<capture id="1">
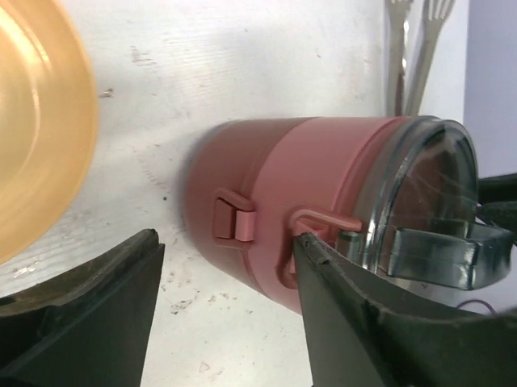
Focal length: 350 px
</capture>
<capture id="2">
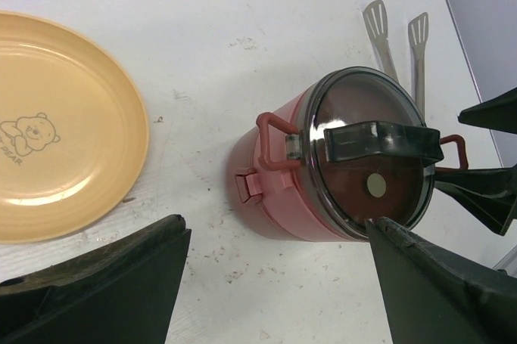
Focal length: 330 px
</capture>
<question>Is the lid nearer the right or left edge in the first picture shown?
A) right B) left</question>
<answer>A) right</answer>
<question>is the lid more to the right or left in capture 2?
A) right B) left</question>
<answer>A) right</answer>
